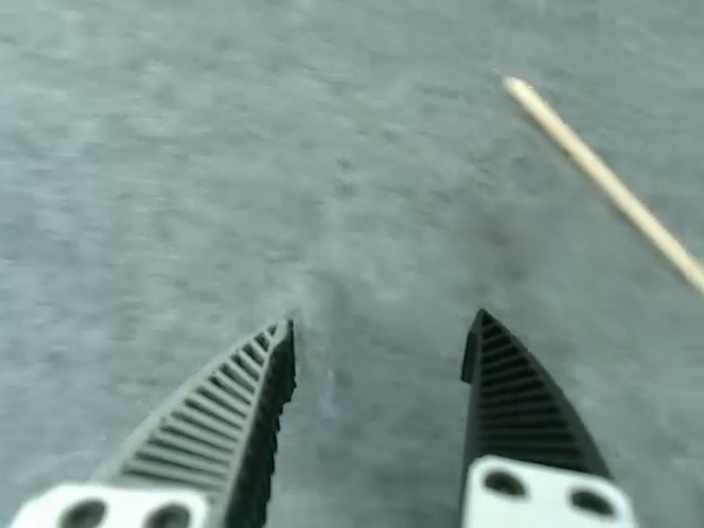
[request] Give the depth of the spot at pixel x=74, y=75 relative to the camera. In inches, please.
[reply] 7.5 in from the camera.
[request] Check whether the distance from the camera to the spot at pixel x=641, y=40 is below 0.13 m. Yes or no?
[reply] no
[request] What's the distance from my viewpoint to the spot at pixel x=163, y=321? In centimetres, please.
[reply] 16.3 cm from the camera.
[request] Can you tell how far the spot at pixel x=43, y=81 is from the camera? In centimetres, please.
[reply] I'd say 18.7 cm.
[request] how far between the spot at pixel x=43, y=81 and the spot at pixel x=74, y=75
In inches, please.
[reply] Approximately 0.4 in.
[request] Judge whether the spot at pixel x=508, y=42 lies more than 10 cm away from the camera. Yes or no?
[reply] yes
